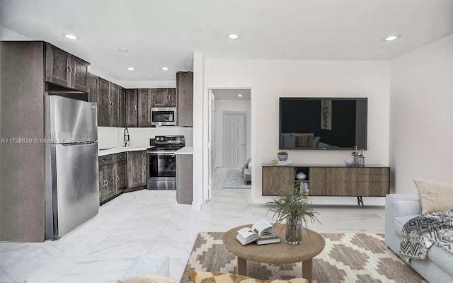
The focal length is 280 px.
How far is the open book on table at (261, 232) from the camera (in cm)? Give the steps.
Edges: (237, 241), (278, 236)
True size ≈ 32.3 cm
Size in pixels = √((278 - 237)² + (241 - 236)²) = 41 px
Depth = focal length · true size / size in pixels = 280 · 32.3 / 41 = 220.6 cm
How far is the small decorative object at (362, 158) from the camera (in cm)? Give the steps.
Edges: (362, 149), (361, 166)
True size ≈ 27.6 cm
Size in pixels = √((362 - 361)² + (166 - 149)²) = 17 px
Depth = focal length · true size / size in pixels = 280 · 27.6 / 17 = 454.6 cm
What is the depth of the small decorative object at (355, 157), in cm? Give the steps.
Edges: (355, 145), (355, 165)
True size ≈ 32.5 cm
Size in pixels = 165 - 145 = 20 px
Depth = focal length · true size / size in pixels = 280 · 32.5 / 20 = 455.0 cm
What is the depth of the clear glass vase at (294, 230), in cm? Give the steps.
Edges: (294, 219), (293, 244)
True size ≈ 19.5 cm
Size in pixels = √((294 - 293)² + (244 - 219)²) = 25 px
Depth = focal length · true size / size in pixels = 280 · 19.5 / 25 = 218.4 cm
